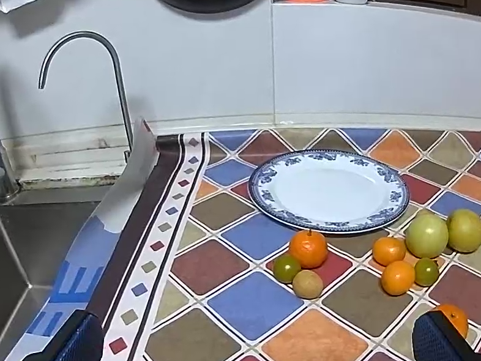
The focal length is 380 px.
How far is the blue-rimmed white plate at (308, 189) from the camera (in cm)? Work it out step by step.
Actual size ~ 21.9 cm
Edges: (249, 181), (408, 201)
Apparent size = sqrt((408 - 249)**2 + (201 - 181)**2) = 160 px
Depth = focal length * actual size / apparent size = 380 * 21.9 / 160 = 52.0 cm
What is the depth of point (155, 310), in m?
0.345
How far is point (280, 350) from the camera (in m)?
0.303
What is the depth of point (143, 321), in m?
0.333
